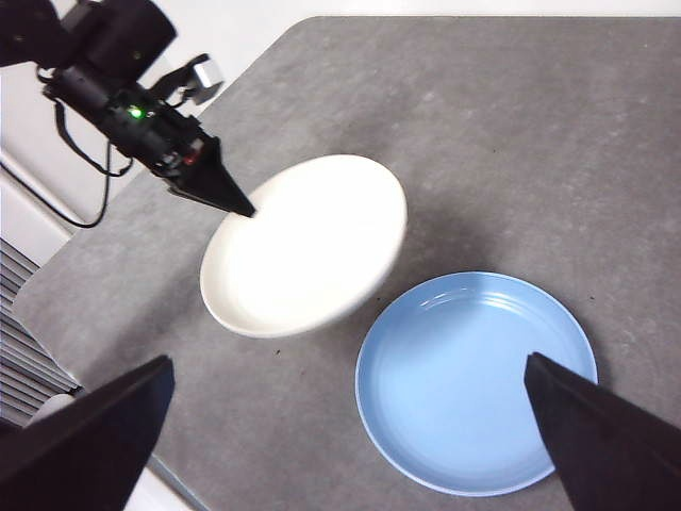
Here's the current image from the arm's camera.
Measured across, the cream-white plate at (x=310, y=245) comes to 0.190 metres.
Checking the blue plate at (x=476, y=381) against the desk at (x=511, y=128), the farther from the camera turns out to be the desk.
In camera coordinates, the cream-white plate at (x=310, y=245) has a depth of 0.441 metres.
